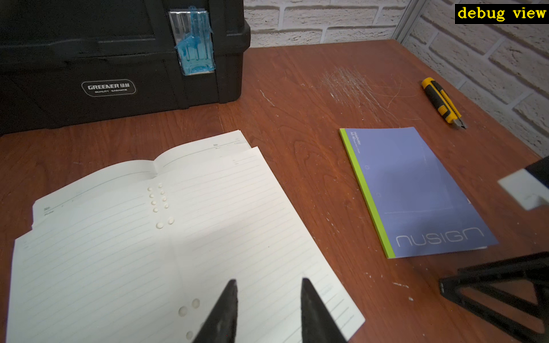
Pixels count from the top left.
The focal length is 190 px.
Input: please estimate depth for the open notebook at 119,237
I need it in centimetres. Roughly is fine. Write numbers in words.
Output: Twenty-two centimetres
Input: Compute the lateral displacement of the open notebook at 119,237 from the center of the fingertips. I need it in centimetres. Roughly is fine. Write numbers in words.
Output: Left seventeen centimetres
